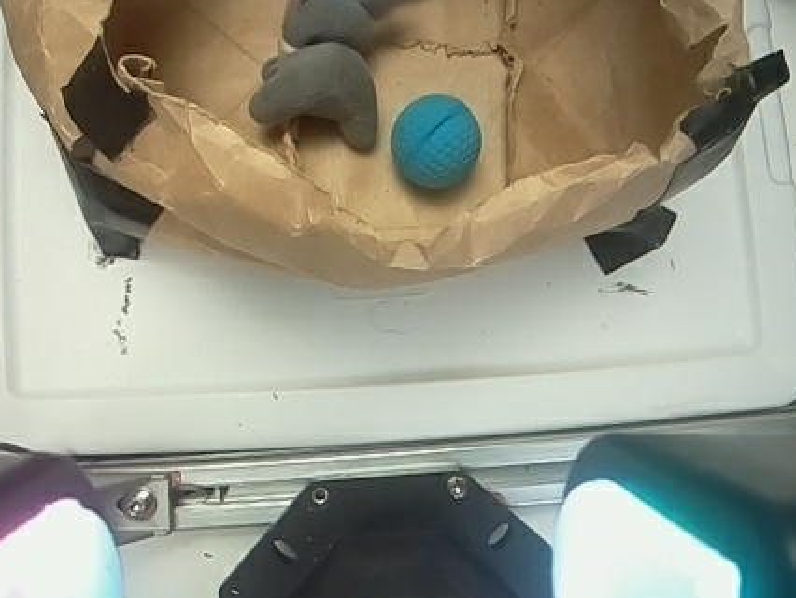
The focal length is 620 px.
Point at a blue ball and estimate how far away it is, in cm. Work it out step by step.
Pixel: (434, 141)
Edges: (436, 96), (436, 191)
Apparent span = 191 - 96 = 95 px
Physical span ~ 4.1 cm
Depth = focal length * physical span / apparent span = 620 * 4.1 / 95 = 26.8 cm
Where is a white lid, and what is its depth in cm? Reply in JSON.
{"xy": [363, 350], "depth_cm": 28.7}
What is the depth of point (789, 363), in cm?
28.2
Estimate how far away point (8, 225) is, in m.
0.295
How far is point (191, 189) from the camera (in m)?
0.178
